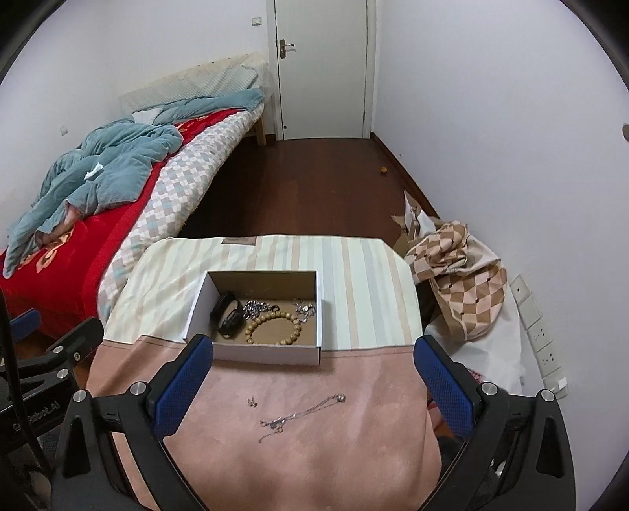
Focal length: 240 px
From where the picture was taken, the spot at pixel x=375, y=196 is about 143 centimeters away.
With the spot at pixel x=412, y=87 set to zero depth, the spot at pixel x=149, y=116 sits at 35 centimeters.
For the spot at pixel x=166, y=294 versus the spot at pixel x=346, y=206, closer to the camera is the spot at pixel x=166, y=294.
The real-world distance between the spot at pixel x=412, y=87 and the spot at pixel x=327, y=378 is approximately 163 centimeters.
The spot at pixel x=327, y=378 lies at roughly 31 centimeters from the camera.
The spot at pixel x=387, y=113 appears at a camera distance of 165 centimeters.
